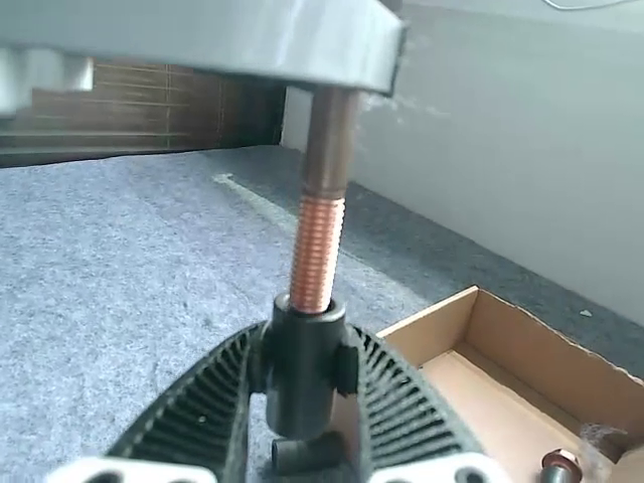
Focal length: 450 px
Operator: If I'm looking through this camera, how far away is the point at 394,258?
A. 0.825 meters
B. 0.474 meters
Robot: B. 0.474 meters
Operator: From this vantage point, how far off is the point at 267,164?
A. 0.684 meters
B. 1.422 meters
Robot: A. 0.684 meters
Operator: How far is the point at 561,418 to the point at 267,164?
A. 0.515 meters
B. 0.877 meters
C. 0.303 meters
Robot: A. 0.515 meters
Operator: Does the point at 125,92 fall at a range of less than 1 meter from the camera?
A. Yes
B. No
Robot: A. Yes
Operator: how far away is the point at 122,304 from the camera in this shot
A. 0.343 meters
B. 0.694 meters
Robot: A. 0.343 meters
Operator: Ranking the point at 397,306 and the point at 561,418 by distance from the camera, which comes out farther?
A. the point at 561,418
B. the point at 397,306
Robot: B. the point at 397,306
